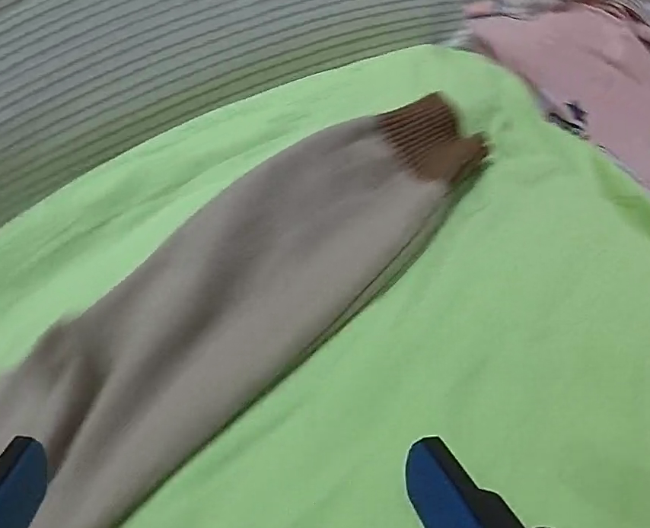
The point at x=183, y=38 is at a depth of 33.3 centimeters.
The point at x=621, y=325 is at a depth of 21.2 centimeters.
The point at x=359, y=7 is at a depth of 38.7 centimeters.
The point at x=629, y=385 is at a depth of 18.7 centimeters.
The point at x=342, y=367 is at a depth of 21.0 centimeters.
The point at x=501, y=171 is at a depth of 31.4 centimeters.
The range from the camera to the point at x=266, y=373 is 20.8 centimeters.
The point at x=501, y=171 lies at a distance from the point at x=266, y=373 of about 22.0 centimeters.
